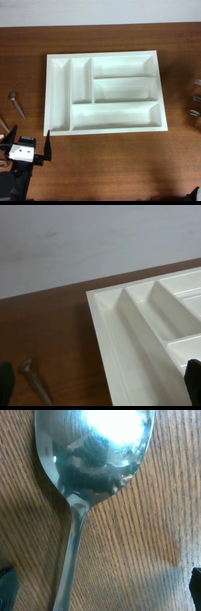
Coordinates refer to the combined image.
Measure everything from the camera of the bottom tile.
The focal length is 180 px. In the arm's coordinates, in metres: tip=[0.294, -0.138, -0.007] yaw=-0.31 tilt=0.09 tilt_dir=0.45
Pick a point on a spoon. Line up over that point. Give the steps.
Spoon: at (92, 455)
Spot straight below the gripper: (100, 570)
Offset right in the picture ≈ -0.003 m
Offset up in the picture ≈ 0.061 m
Picture right, in the arm's axes = (cos(yaw), sin(yaw)) = (cos(-0.31), sin(-0.31)) = (0.952, -0.305)
Picture up, in the arm's axes = (-sin(yaw), cos(yaw)) = (0.305, 0.952)
Move = offset right × picture right + offset up × picture up = -0.003 × (0.952, -0.305) + 0.061 × (0.305, 0.952) = (0.016, 0.059) m
Target = tip + move = (0.294, -0.138) + (0.016, 0.059) = (0.310, -0.079) m
Length of the move = √(0.016² + 0.059²) = 0.061 m
Already lined up (within 0.02 m)? 0.061 ≥ 0.02, so no
